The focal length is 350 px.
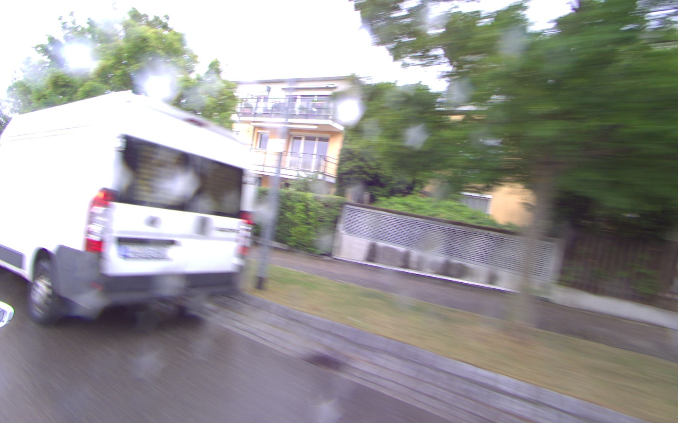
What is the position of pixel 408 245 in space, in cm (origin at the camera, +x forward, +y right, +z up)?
(1018, 198, -69)

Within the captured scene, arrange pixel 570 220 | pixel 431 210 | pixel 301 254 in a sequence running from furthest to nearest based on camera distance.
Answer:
pixel 301 254 > pixel 431 210 > pixel 570 220

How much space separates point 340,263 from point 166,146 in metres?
7.83

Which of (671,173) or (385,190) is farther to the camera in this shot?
(385,190)

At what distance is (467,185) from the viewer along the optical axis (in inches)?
181

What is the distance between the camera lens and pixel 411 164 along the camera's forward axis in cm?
625

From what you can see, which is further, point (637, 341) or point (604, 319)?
point (604, 319)

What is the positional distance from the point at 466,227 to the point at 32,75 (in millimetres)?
11705

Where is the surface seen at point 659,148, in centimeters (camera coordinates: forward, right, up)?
(308, 282, 62)

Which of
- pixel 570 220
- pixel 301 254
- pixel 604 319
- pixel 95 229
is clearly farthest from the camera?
pixel 301 254

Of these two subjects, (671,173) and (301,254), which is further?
(301,254)

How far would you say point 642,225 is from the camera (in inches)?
281

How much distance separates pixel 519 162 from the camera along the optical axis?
4716 millimetres

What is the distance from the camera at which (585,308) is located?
7859mm

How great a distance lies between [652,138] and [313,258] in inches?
362

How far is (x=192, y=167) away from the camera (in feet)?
13.3

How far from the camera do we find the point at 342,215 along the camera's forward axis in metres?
11.4

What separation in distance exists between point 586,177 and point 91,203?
5053 millimetres

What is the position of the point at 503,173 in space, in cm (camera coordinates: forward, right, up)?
(435, 204, 57)

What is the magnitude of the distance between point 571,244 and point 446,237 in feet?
9.49

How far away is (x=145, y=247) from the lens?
3772 millimetres

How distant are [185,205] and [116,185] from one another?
73 cm

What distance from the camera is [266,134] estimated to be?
22981 millimetres
